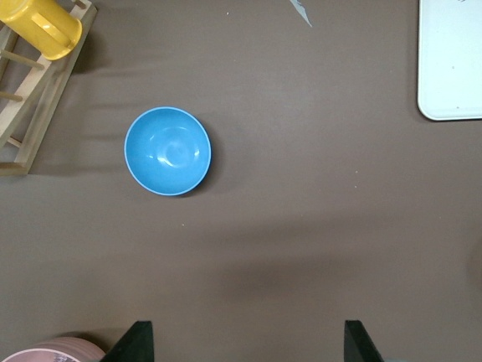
- What's the approach-axis offset to the blue bowl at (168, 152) from the fingertips?
- 0.380 m
- For a straight-on approach to the blue bowl, what lateral and vertical repositioning does the gripper need first?
- 0.158 m to the left; 0.115 m up
